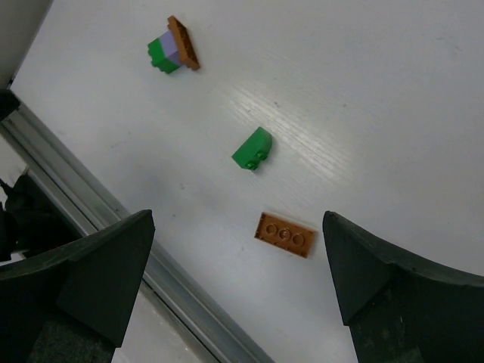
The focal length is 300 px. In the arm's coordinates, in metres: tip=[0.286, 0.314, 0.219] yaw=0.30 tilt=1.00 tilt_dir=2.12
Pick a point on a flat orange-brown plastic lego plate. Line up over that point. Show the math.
Flat orange-brown plastic lego plate: pixel (283, 235)
Spot straight below the gripper: (307, 210)
Error right in the image ≈ -0.027 m
Error up in the image ≈ -0.028 m
Image right, in the arm's axes = (cos(yaw), sin(yaw)) = (cos(0.30), sin(0.30)) = (0.955, 0.296)
Image up, in the arm's axes = (-sin(yaw), cos(yaw)) = (-0.296, 0.955)
Move = error right × image right + error up × image up = -0.027 × (0.955, 0.296) + (-0.028) × (-0.296, 0.955) = (-0.017, -0.035) m
Goal = tip + move = (0.286, 0.314) + (-0.017, -0.035) = (0.269, 0.279) m
Length of the move = √((-0.017)² + (-0.035)²) = 0.039 m
Lined up before the move (within 0.02 m)? 0.039 ≥ 0.02, so no
